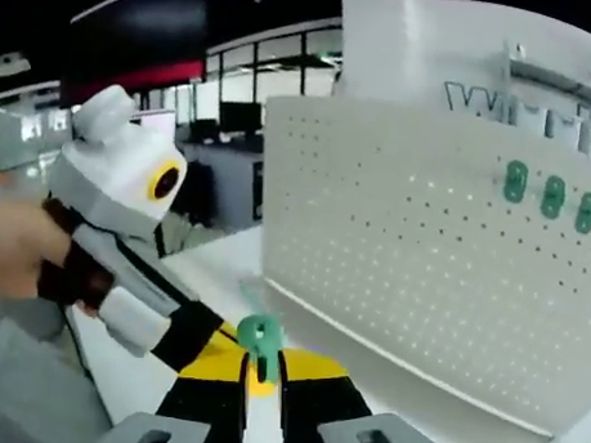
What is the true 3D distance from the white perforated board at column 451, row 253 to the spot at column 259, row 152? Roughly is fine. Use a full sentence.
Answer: The estimated distance from the spot at column 259, row 152 to the white perforated board at column 451, row 253 is 219cm.
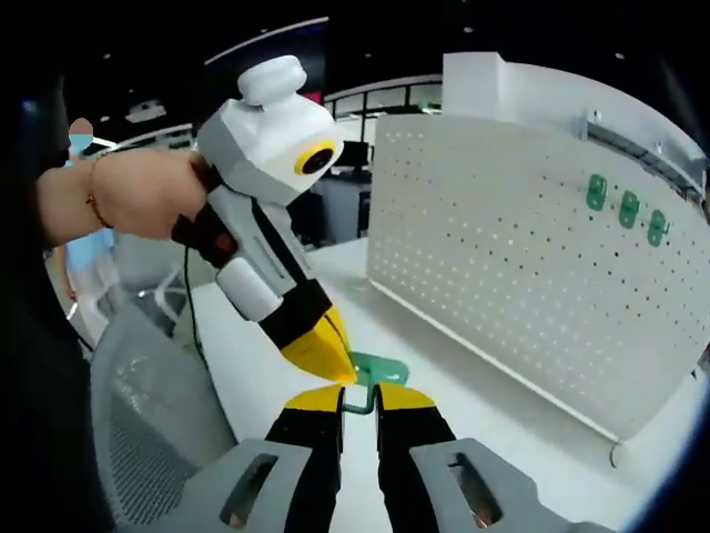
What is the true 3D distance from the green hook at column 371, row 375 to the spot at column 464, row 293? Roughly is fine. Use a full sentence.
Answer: The estimated distance from the spot at column 464, row 293 to the green hook at column 371, row 375 is 29cm.
